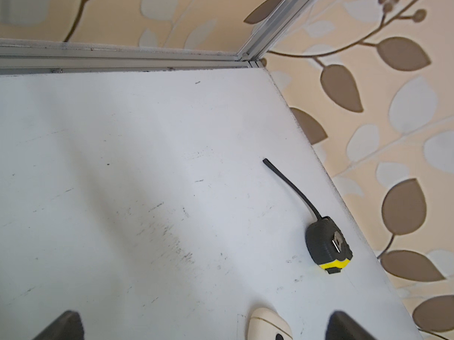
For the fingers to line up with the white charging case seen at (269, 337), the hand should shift 6.4 cm to the right.
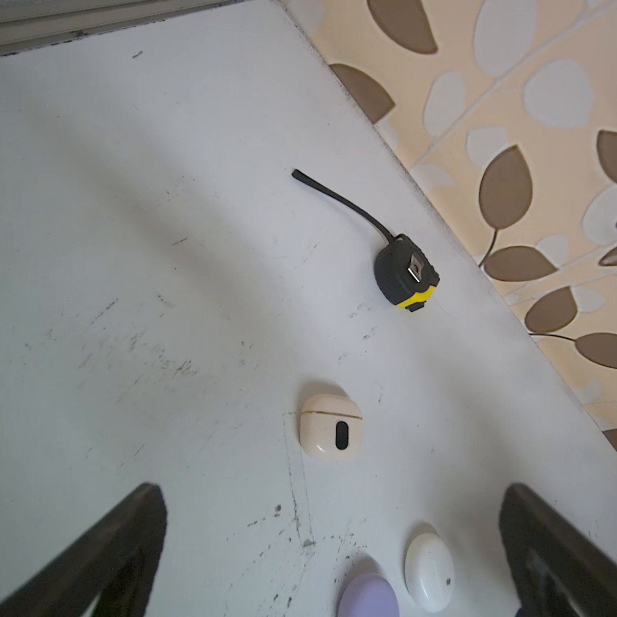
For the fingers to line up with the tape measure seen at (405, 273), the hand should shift 7.5 cm to the right.
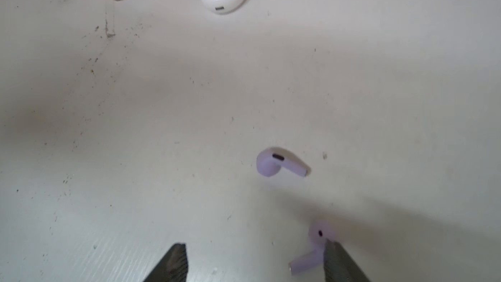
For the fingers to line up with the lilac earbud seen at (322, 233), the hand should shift 4.0 cm to the right.
